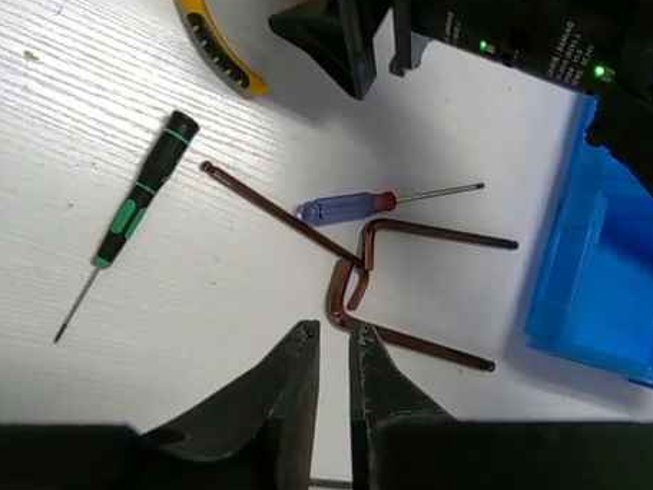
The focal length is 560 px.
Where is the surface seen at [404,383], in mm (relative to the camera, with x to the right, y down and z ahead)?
(14, 25, 98)

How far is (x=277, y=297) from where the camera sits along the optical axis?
0.380m

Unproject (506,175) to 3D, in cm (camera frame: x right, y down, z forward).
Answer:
(15.3, -5.9, 47.3)

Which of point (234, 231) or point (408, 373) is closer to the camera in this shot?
point (234, 231)

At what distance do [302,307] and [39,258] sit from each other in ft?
0.538

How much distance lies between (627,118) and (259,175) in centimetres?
21.8

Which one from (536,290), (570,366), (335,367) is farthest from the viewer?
(570,366)

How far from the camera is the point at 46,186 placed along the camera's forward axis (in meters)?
0.313

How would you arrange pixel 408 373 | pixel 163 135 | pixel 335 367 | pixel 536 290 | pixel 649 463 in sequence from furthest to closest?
pixel 536 290 → pixel 408 373 → pixel 335 367 → pixel 163 135 → pixel 649 463

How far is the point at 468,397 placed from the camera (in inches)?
18.47

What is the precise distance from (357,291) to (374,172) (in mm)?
87

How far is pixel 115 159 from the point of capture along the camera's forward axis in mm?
329

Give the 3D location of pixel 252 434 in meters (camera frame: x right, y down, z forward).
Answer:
(-0.010, 0.025, 0.074)

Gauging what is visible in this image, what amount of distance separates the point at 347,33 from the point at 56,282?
0.680 feet

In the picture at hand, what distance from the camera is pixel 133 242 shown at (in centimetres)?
33.6

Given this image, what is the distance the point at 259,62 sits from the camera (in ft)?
1.200

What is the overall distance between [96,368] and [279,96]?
203 mm

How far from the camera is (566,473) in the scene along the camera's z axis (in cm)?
3.1

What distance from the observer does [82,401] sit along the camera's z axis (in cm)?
32.7

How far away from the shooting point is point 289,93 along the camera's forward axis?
376mm

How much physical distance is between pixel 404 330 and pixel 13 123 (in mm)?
289

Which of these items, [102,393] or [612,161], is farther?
[612,161]

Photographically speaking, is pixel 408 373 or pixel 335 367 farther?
pixel 408 373
